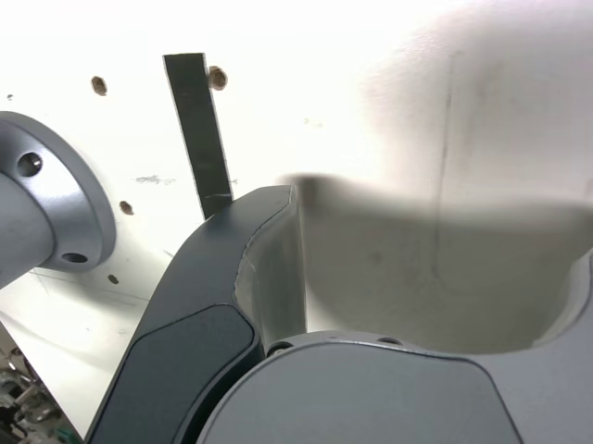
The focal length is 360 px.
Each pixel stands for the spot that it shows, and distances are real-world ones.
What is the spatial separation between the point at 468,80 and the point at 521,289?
87 millimetres

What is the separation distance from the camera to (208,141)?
0.16 metres

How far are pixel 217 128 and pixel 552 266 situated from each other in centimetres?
14.5

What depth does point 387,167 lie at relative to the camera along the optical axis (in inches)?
5.47

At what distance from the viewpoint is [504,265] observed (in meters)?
0.14

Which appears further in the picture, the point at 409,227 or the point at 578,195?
the point at 409,227

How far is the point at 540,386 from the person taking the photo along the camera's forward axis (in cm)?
5.4

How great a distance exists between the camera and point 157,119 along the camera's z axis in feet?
0.54

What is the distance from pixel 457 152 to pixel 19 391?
3.11 meters

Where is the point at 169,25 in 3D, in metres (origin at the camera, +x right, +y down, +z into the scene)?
(-0.049, -0.077, 0.141)

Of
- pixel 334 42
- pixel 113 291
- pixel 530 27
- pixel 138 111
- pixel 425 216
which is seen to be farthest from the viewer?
pixel 113 291

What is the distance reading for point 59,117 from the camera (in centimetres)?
18.6

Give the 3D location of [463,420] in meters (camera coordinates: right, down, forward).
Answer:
(0.023, 0.027, 0.049)

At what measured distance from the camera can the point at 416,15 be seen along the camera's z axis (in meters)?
0.11

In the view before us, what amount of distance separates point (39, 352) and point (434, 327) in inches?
15.36

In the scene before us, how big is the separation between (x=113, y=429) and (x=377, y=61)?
0.12 metres

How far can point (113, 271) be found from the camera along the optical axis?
0.24m

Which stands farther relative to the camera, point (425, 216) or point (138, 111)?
point (138, 111)

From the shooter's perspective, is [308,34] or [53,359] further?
[53,359]

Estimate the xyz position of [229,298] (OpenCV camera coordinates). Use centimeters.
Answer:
(-1.4, 1.6, 7.7)

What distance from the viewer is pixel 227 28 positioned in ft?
0.44

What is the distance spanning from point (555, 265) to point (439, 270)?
0.04 meters

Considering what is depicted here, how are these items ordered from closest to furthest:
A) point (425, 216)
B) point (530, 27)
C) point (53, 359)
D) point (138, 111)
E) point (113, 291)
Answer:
point (530, 27)
point (425, 216)
point (138, 111)
point (113, 291)
point (53, 359)
